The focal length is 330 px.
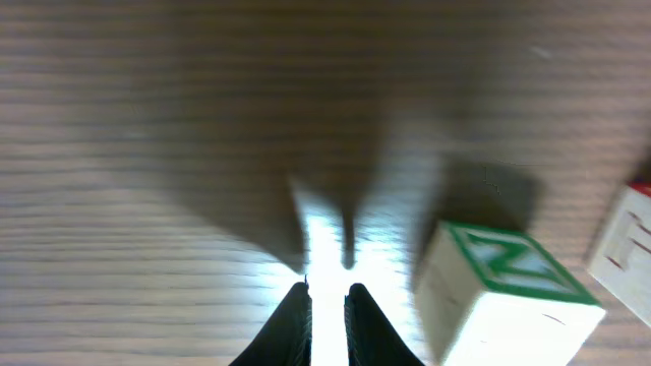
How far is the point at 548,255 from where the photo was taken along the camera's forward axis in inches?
3.67

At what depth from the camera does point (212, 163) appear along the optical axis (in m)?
0.088

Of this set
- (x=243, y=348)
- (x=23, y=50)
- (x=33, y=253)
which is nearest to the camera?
(x=23, y=50)

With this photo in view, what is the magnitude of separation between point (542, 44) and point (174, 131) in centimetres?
9.3

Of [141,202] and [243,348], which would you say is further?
[243,348]

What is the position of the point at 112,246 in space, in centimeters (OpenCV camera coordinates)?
(-6.4, 1.9, 9.8)

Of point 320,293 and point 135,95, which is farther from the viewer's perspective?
point 320,293

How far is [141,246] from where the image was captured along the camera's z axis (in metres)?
0.098

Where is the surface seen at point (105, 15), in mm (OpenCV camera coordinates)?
(-49, -37, 72)

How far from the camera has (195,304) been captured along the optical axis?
109mm

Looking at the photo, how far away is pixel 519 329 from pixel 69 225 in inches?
4.86

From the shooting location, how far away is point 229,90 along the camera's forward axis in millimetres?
80

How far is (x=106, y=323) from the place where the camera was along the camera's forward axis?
0.363ft

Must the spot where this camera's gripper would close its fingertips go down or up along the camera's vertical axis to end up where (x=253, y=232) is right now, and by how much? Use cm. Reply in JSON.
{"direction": "up", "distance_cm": 1.9}

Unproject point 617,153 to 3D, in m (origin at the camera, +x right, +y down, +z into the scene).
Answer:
(0.081, -0.009, 0.092)

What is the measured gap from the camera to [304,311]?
83 mm

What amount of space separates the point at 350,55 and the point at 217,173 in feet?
0.151

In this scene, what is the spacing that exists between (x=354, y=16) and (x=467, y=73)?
0.031 meters

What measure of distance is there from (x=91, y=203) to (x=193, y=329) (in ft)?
0.176

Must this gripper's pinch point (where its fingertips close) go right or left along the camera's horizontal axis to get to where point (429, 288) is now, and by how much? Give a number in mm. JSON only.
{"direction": "right", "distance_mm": 32}

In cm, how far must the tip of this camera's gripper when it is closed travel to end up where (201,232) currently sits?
4.1

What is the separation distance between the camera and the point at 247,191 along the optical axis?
92 mm

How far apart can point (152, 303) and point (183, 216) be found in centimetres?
3.7

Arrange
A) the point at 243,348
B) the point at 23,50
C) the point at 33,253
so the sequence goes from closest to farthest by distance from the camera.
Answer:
1. the point at 23,50
2. the point at 33,253
3. the point at 243,348

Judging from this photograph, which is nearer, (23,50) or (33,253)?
(23,50)

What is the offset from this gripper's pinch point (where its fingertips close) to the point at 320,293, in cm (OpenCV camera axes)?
(-0.1, 0.2, 1.4)

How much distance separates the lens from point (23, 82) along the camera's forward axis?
77mm
